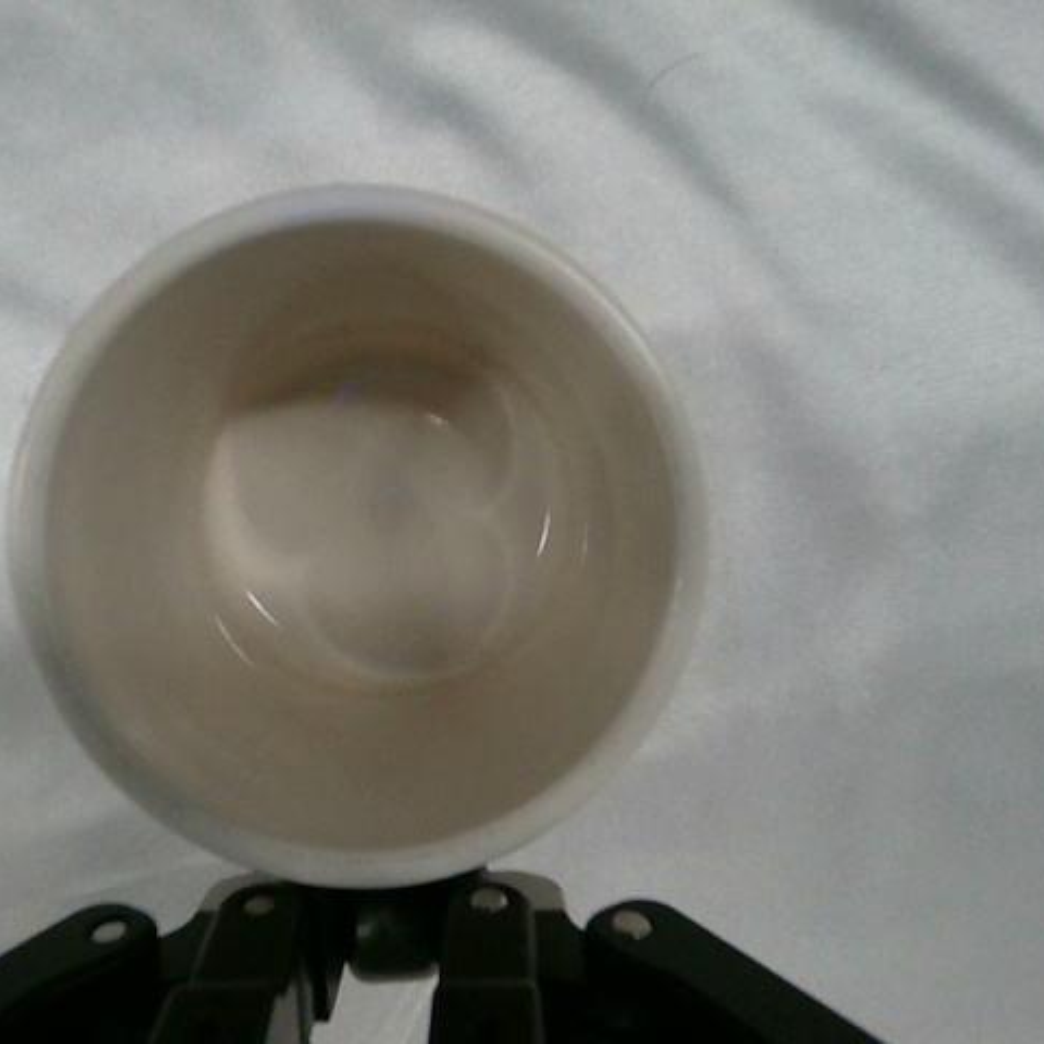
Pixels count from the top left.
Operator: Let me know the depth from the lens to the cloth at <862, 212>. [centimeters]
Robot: about 21.8 cm
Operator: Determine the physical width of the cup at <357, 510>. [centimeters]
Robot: about 10.4 cm
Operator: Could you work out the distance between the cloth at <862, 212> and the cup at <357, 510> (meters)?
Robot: about 0.153 m
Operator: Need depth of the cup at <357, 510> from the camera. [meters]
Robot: about 0.190 m
